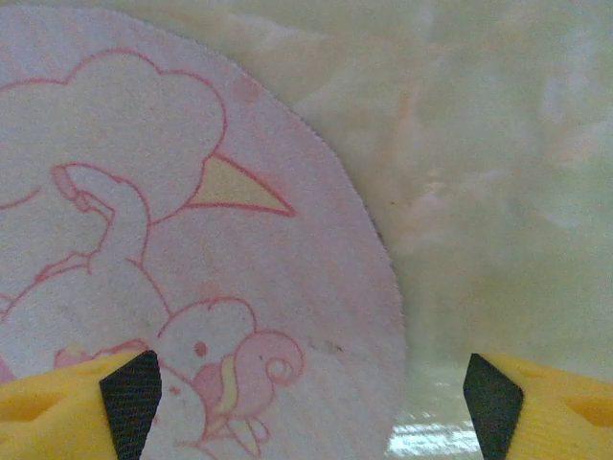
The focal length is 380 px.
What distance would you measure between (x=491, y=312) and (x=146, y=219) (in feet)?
0.295

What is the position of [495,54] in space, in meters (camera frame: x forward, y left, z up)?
(0.083, -0.042, 0.039)

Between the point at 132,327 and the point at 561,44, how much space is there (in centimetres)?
12.3

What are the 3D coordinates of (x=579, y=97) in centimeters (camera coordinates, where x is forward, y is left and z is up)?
(8.3, -6.1, 3.0)

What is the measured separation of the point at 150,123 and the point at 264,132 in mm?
28

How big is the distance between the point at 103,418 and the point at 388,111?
0.086m

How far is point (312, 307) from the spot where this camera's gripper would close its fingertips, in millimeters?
10

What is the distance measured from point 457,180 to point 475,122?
0.54 inches

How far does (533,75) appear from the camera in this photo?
3.27 inches

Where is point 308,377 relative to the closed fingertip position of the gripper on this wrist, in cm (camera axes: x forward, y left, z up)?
(0.4, 0.0, -0.9)

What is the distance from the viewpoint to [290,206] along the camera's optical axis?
0.092 meters

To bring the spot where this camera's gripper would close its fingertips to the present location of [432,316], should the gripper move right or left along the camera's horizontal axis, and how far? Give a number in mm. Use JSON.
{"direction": "right", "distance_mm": 31}

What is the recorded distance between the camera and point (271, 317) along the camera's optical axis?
97mm

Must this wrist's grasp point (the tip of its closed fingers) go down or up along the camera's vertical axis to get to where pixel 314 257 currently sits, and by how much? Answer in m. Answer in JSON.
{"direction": "up", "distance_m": 0.023}

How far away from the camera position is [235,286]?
0.314ft

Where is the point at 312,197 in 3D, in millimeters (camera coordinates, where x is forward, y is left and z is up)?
(91, -1, 8)

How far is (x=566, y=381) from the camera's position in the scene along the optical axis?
0.073 meters

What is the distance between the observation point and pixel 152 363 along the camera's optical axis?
0.090 m

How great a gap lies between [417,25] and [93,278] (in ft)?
0.326

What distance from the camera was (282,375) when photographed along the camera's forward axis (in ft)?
0.329

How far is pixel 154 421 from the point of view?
0.105 meters

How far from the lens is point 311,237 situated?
9.3cm
